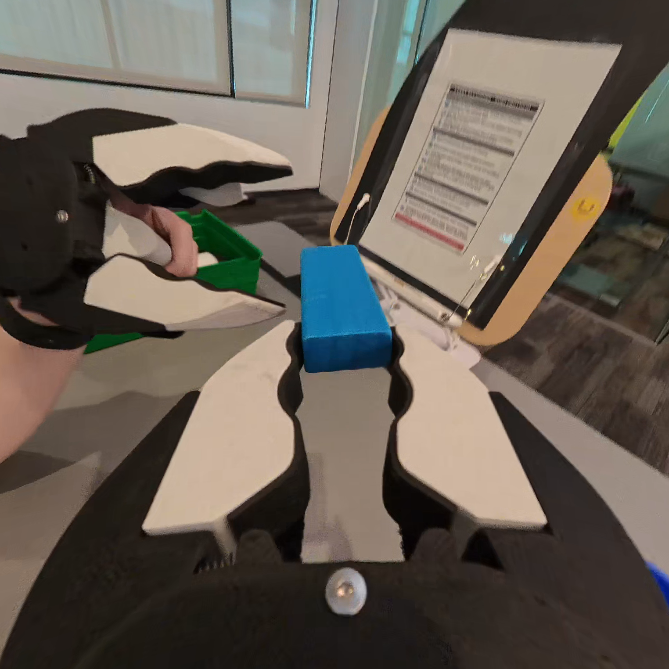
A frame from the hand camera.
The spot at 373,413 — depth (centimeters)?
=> 48.1
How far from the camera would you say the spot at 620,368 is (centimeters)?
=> 190.7
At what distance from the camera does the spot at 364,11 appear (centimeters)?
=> 281.8
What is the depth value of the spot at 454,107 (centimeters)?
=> 44.4
